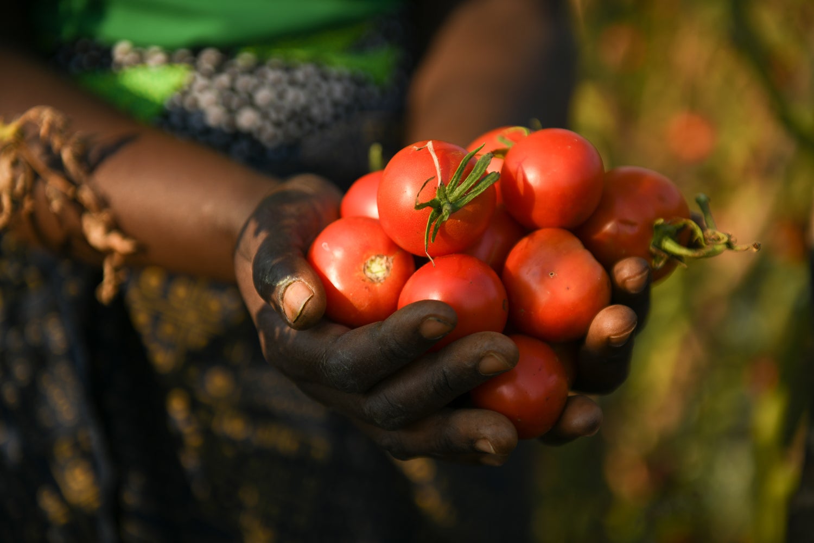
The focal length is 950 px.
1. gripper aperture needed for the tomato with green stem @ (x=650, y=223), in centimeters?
~5.1 centimeters
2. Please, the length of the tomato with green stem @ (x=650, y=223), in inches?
~3.1 inches
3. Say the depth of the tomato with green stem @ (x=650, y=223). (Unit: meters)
~0.452 meters
